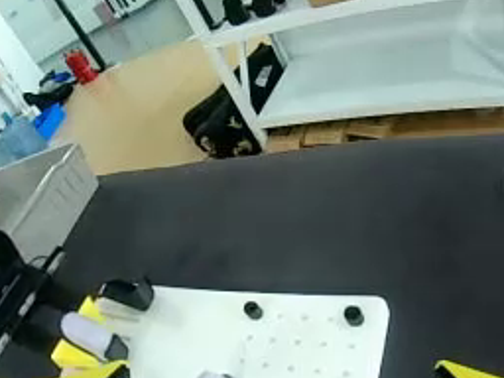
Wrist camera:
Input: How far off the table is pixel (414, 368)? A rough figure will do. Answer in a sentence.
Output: Relative to the table, the height of pixel (414, 368) is 0 cm.
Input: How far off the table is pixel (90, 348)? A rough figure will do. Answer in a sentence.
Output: Relative to the table, the height of pixel (90, 348) is 5 cm.
